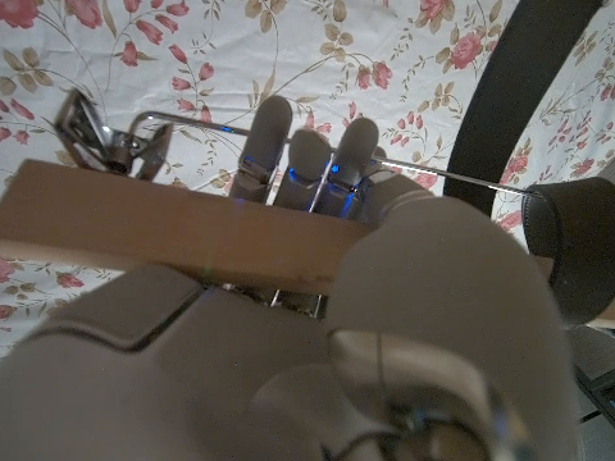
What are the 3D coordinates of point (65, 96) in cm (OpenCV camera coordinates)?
(-30.9, -15.8, 35.3)

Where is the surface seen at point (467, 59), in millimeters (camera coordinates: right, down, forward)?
(260, -258, 483)

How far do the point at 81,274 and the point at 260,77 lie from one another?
47.2cm

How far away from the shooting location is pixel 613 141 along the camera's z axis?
29.03 inches

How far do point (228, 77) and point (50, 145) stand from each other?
0.262 m

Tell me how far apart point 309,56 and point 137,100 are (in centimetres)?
24.3

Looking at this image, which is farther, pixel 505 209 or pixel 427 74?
pixel 505 209

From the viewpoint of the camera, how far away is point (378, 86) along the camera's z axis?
0.466m

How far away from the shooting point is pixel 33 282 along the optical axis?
504mm

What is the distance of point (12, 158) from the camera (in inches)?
14.86

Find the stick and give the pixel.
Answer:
[186,237]

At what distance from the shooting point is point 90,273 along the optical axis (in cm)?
52.3

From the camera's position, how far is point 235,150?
46.2cm

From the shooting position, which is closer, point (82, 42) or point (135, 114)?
point (82, 42)

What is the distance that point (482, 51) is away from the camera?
1.585 ft

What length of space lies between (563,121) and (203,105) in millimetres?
736

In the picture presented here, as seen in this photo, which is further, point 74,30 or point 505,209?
point 505,209

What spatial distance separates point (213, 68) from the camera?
15.04 inches
